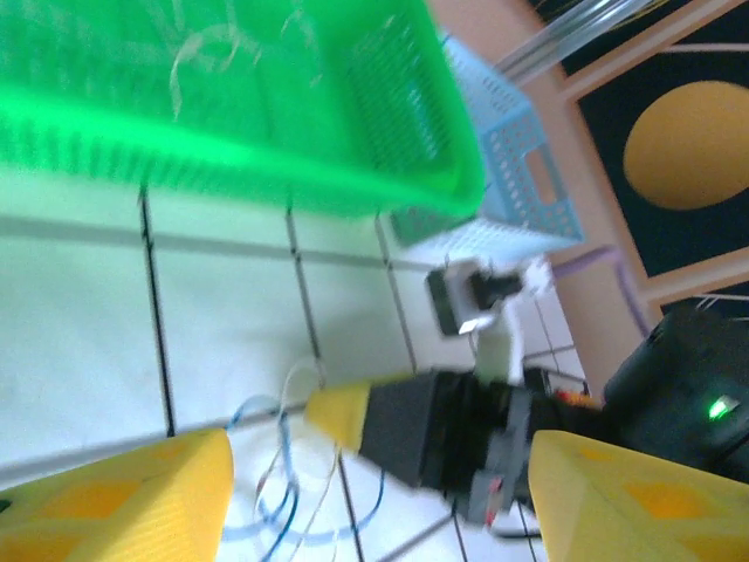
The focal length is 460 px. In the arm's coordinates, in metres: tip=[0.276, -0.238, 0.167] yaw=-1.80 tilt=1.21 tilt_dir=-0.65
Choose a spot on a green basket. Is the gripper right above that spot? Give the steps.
Green basket: pixel (321, 105)
Spot straight below the gripper: (90, 511)
Offset right in the image ≈ 0.079 m
Offset up in the image ≈ 0.312 m
Image right, in the arm's axes = (cos(yaw), sin(yaw)) = (cos(-1.80), sin(-1.80)) = (-0.227, -0.974)
Image up, in the arm's axes = (-sin(yaw), cos(yaw)) = (0.974, -0.227)
Move = offset right × image right + offset up × image up = 0.079 × (-0.227, -0.974) + 0.312 × (0.974, -0.227) = (0.286, -0.148) m
Goal = tip + move = (0.276, -0.238) + (0.286, -0.148) = (0.562, -0.386) m
Distance to move = √(0.286² + (-0.148)²) = 0.322 m
Lined up (within 0.02 m)? 0.322 ≥ 0.02, so no
